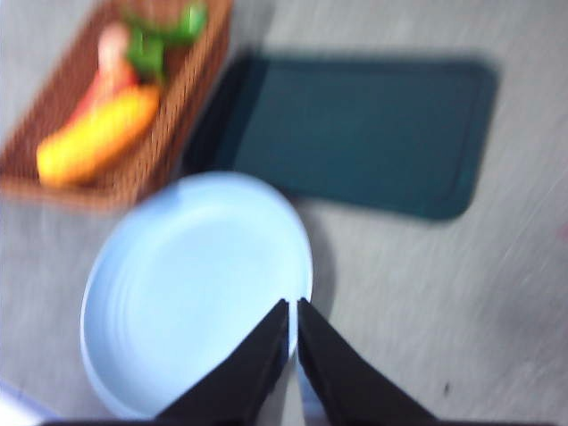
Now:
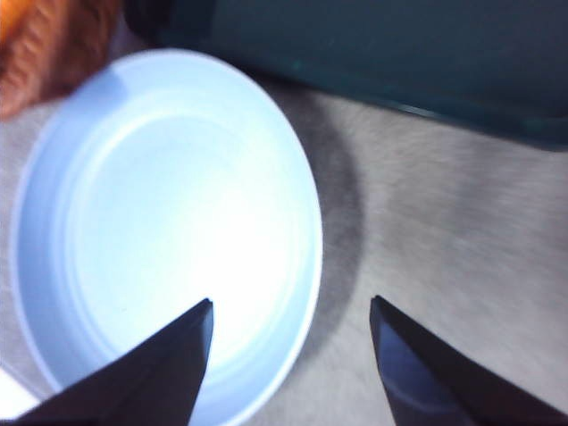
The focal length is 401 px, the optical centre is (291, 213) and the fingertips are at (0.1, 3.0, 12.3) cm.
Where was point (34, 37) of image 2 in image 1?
[141, 161]
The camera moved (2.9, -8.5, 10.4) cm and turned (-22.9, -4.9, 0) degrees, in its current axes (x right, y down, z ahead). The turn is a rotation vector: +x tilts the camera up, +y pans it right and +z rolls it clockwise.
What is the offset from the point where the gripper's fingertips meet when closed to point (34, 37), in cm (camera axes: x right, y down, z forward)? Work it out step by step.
Match in image 1: (141, 161)
Lens distortion: small
With the camera's turn undone = (141, 161) rotated by (22.9, 4.9, 0) degrees = (161, -17)
Parallax in x = 161 − 34 = 127 px
Pixels from centre = 161 − 291 = -130 px
Depth = (focal length × move right − pixels from centre × move ahead) ÷ parallax = (401 × 2.9 − (-130) × 10.4) ÷ 127 = (1162.9 − (-1352)) ÷ 127 = 2514.9 ÷ 127 = 19.8 cm
Right of the camera = (x − centre x) × depth ÷ focal length = (34 − 291) × 19.8 ÷ 401 = -12.7 cm
Down from the camera = (y − centre y) × depth ÷ focal length = (37 − 213) × 19.8 ÷ 401 = -8.7 cm
From the fingertips = (right, down, depth) − fingertips = (-12.7, -8.7, 19.8) − (0.1, 3.0, 12.3) = (-12.8, -11.7, 7.5) cm
If I closed now, would that point be between the fingertips? no
